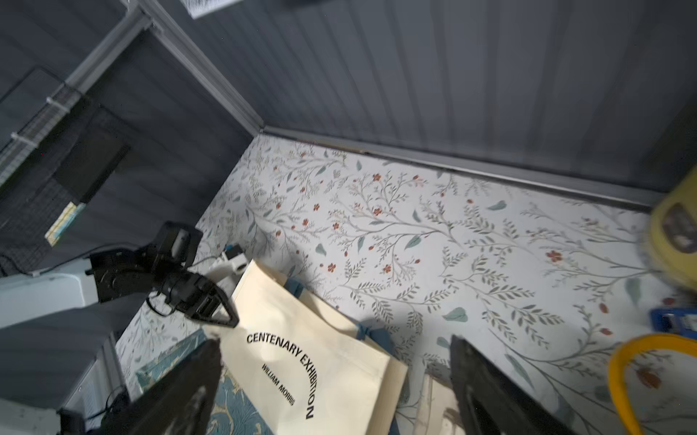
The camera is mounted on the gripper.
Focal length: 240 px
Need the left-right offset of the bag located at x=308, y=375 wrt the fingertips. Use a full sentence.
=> The side offset from the fingertips to the bag located at x=308, y=375 works out to 1.7 in left.
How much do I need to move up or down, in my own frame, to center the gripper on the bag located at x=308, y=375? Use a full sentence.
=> To line the gripper up with the bag located at x=308, y=375 in its own frame, it must move 9.7 in down.
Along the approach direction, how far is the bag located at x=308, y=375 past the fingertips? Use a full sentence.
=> Along where the gripper points, the separation between its tips and the bag located at x=308, y=375 is 5.7 in.
